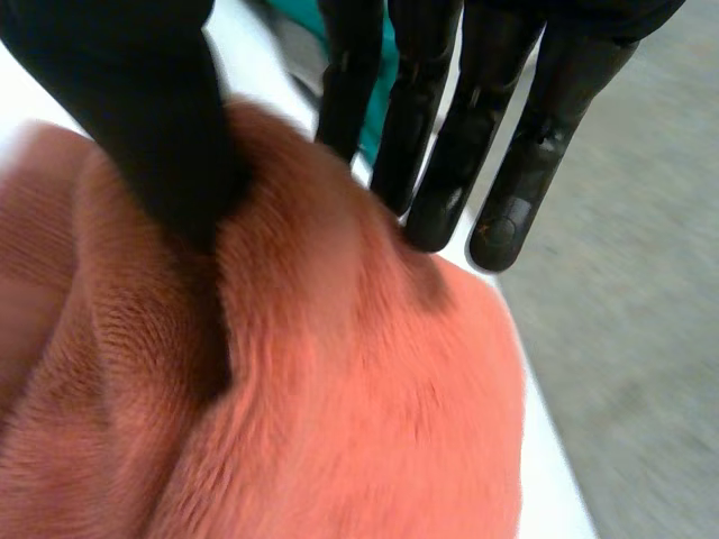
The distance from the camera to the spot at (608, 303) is 24 inches.
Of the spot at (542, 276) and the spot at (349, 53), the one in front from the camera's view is the spot at (349, 53).
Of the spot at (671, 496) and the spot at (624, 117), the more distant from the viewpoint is the spot at (624, 117).
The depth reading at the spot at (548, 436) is 24 inches.
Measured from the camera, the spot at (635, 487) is 21 inches away.
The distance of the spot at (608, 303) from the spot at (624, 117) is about 11 inches.
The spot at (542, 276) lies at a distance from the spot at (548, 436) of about 9 inches.
